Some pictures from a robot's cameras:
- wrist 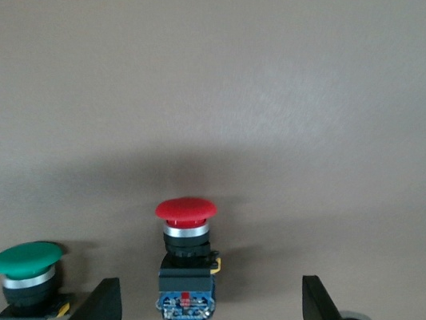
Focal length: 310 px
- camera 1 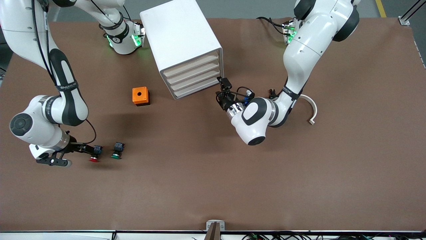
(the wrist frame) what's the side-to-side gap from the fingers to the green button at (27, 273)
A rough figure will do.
12 cm left
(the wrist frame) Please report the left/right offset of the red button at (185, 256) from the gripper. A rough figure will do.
2 cm left
